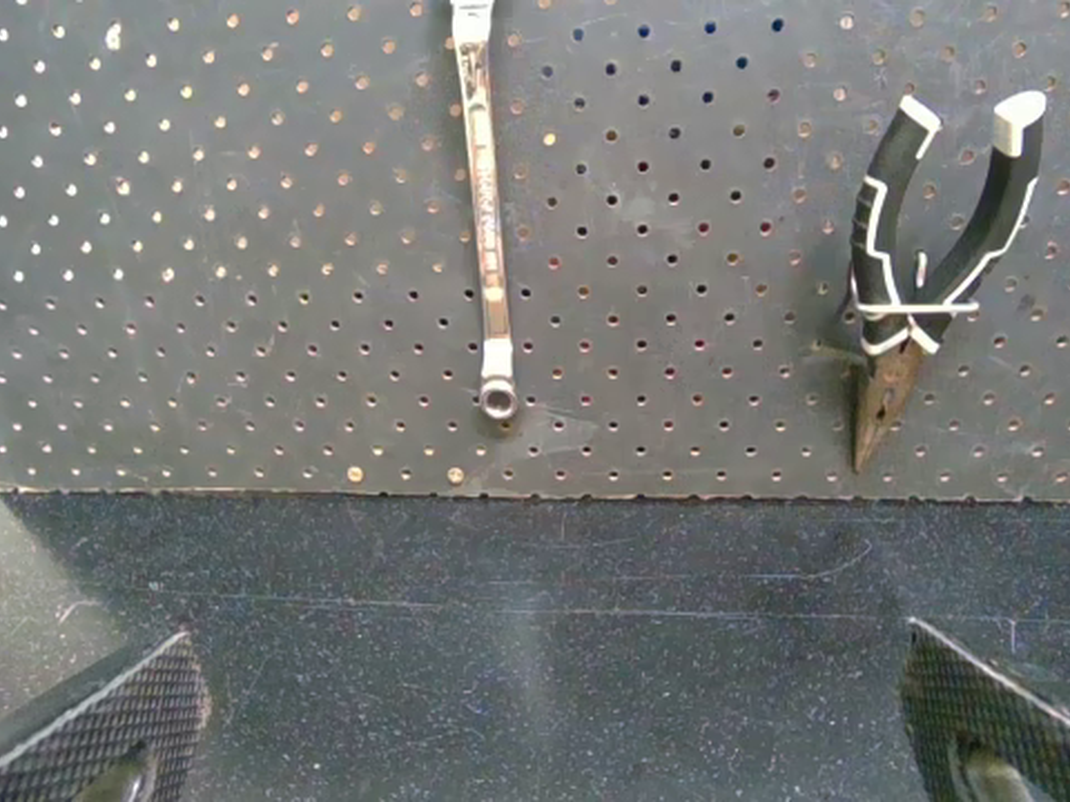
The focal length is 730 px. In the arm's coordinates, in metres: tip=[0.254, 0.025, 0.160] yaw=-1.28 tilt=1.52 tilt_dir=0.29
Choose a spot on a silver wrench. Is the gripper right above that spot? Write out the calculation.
Silver wrench: at (482, 143)
Where the gripper would land: below the picture
Offset right in the picture: about -0.035 m
Offset up in the picture: about 0.242 m
Picture right, in the arm's axes = (cos(yaw), sin(yaw)) = (cos(-1.28), sin(-1.28)) = (0.287, -0.958)
Picture up, in the arm's axes = (-sin(yaw), cos(yaw)) = (0.958, 0.287)
Move = offset right * picture right + offset up * picture up = -0.035 * (0.287, -0.958) + 0.242 * (0.958, 0.287) = (0.222, 0.103) m
New position = tip + move = (0.254, 0.025) + (0.222, 0.103) = (0.476, 0.128) m
Length of the move = sqrt(0.222^2 + 0.103^2) = 0.245 m
Lined up (within 0.02 m)? 0.245 >= 0.02, so no
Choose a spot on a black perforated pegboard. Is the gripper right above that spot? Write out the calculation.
Black perforated pegboard: at (174, 165)
Where the gripper would land: below the picture
Offset right in the picture: about -0.176 m
Offset up in the picture: about 0.256 m
Picture right, in the arm's axes = (cos(yaw), sin(yaw)) = (cos(-1.28), sin(-1.28)) = (0.287, -0.958)
Picture up, in the arm's axes = (-sin(yaw), cos(yaw)) = (0.958, 0.287)
Move = offset right * picture right + offset up * picture up = -0.176 * (0.287, -0.958) + 0.256 * (0.958, 0.287) = (0.195, 0.242) m
New position = tip + move = (0.254, 0.025) + (0.195, 0.242) = (0.449, 0.267) m
Length of the move = sqrt(0.195^2 + 0.242^2) = 0.311 m
Lined up (within 0.02 m)? 0.311 >= 0.02, so no
